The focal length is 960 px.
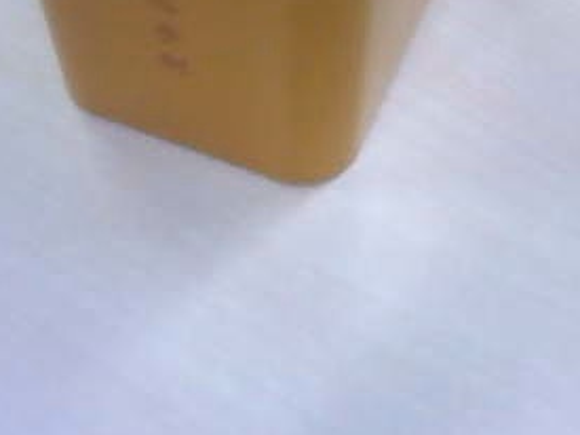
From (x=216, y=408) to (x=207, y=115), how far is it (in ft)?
0.160

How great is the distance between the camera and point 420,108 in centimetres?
18.6

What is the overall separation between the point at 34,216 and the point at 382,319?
0.064 meters

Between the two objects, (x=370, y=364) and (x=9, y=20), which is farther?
(x=9, y=20)

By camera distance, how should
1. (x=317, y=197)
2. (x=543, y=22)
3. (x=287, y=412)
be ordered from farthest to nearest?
(x=543, y=22) > (x=317, y=197) > (x=287, y=412)

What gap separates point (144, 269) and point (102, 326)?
0.012 meters

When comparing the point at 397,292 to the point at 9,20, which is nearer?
the point at 397,292

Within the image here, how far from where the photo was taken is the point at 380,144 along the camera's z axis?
182 mm

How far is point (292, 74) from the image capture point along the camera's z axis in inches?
5.79

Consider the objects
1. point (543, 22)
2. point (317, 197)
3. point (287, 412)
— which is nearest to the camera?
point (287, 412)

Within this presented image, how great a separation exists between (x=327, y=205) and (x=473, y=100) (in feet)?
0.125

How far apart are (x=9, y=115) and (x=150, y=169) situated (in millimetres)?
31

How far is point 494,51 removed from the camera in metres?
0.193

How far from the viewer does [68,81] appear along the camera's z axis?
17.7 cm

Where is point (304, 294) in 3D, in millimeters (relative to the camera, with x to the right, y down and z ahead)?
(3, 13, 166)

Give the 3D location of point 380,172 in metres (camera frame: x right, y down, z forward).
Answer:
(0.017, -0.008, 0.178)

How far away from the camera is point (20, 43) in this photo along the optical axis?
0.637ft

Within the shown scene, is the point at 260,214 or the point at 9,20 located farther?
the point at 9,20

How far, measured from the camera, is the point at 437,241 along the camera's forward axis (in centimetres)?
17.1

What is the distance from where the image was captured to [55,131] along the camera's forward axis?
18.3 centimetres

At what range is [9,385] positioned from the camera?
158 mm

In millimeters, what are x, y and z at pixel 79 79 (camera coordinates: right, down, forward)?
(-38, -25, 173)
